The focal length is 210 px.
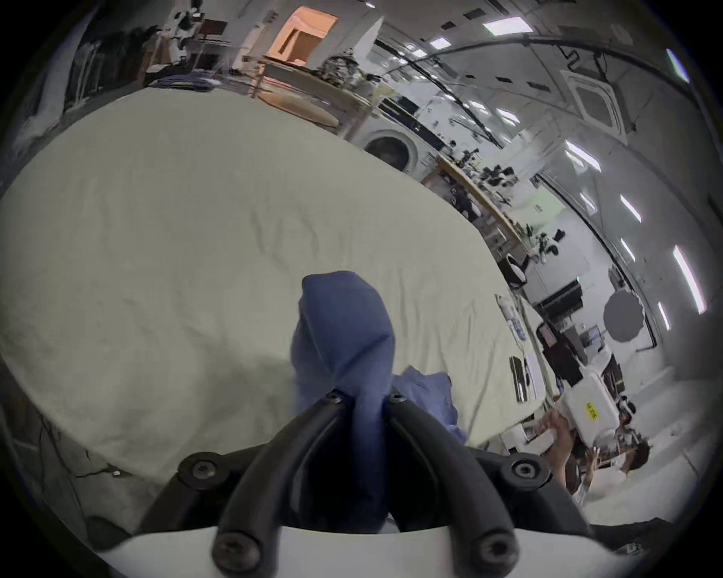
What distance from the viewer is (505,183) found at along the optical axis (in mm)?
3442

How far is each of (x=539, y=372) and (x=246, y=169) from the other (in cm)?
125.1

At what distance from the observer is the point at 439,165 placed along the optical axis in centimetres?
146.8

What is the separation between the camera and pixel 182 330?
183 millimetres

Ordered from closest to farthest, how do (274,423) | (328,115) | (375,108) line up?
(274,423) → (375,108) → (328,115)

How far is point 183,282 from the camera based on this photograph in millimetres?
204

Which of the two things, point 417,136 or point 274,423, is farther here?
point 417,136

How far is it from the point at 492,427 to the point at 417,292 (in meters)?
0.392

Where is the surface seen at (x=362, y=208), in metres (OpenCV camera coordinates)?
(0.000, -0.212, 0.533)

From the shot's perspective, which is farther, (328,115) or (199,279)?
(328,115)

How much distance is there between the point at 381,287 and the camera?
1.357ft

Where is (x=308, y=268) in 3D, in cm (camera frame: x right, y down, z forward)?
(-8.5, -3.3, 33.5)

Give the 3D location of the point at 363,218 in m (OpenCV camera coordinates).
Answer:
(0.003, -0.174, 0.507)

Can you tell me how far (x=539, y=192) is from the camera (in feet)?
12.714

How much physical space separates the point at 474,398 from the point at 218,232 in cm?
59.2

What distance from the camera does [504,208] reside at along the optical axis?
4550 mm

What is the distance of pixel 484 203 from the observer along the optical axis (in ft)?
5.545

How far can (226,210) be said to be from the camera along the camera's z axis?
0.289 meters

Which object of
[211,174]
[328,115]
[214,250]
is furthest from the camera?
[328,115]

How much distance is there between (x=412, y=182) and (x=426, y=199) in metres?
0.140

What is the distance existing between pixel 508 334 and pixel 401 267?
0.547 m

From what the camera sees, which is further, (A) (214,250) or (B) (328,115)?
(B) (328,115)

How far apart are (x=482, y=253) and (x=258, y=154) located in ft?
3.618
